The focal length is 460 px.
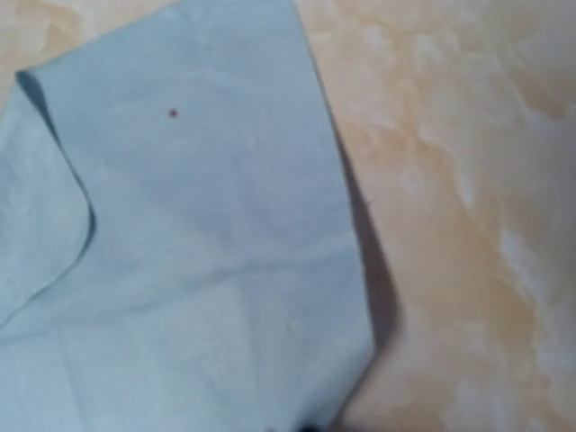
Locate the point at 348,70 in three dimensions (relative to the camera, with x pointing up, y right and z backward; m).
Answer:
(0.033, 0.015, -0.100)

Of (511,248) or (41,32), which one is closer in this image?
(511,248)

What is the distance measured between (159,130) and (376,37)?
0.184 feet

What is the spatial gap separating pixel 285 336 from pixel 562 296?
0.06 metres

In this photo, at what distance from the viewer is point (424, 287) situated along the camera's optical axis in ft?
0.30

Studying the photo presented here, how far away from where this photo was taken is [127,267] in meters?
0.11

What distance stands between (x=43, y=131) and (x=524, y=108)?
0.399 feet

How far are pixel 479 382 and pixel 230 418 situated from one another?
0.182 ft

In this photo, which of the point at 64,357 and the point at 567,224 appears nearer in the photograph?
the point at 567,224

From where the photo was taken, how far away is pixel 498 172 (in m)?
0.09

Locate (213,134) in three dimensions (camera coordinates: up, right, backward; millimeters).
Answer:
(19, -16, -106)

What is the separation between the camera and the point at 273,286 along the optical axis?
3.94 inches

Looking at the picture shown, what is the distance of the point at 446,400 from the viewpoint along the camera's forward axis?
0.09 metres

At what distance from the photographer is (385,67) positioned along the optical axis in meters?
0.10

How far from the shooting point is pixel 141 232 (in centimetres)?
10.9

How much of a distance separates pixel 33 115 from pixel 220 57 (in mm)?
58

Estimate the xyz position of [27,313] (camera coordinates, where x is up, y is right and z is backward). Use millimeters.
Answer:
(-27, -71, -115)

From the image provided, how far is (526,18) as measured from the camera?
91 millimetres

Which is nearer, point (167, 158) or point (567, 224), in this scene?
point (567, 224)

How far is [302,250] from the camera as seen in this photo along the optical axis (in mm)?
99

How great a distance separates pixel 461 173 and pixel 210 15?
71 millimetres
